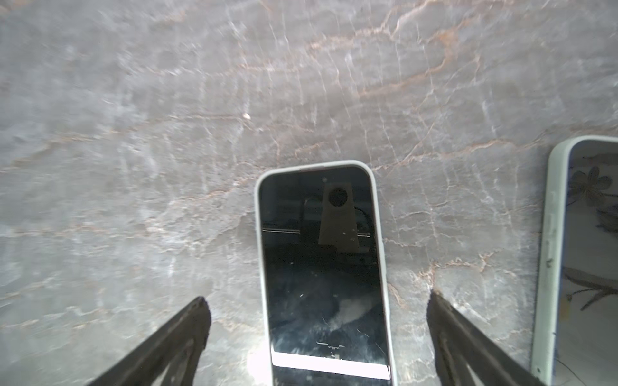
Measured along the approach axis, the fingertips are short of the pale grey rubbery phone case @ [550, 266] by 2.8 cm.
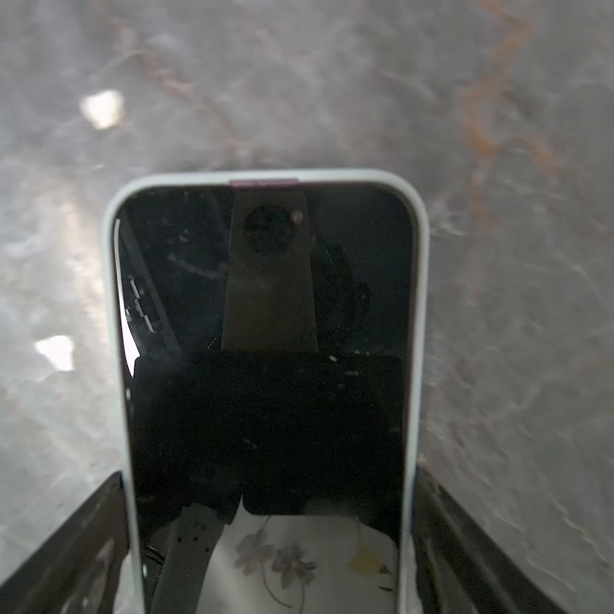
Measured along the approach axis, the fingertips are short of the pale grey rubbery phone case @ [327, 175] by 2.8 cm.
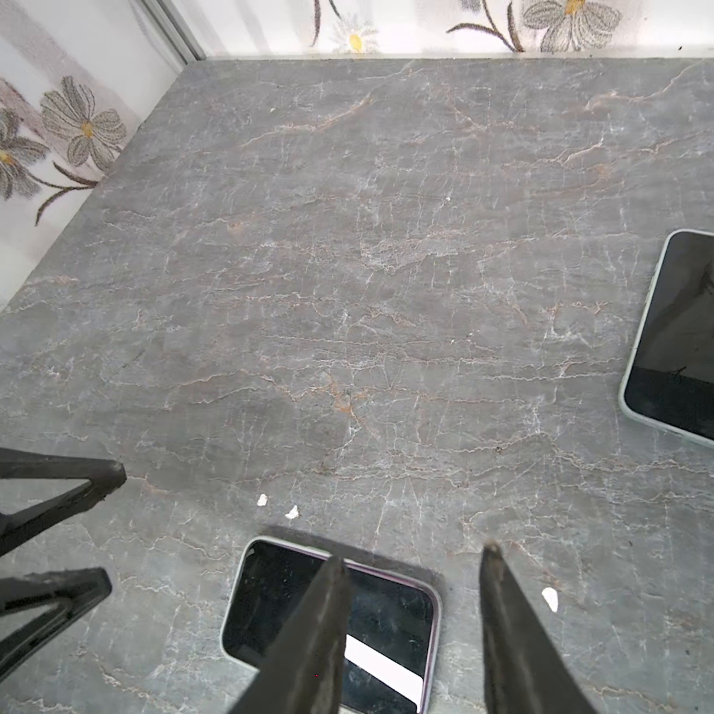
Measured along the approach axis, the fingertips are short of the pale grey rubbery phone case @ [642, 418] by 16.2 cm.
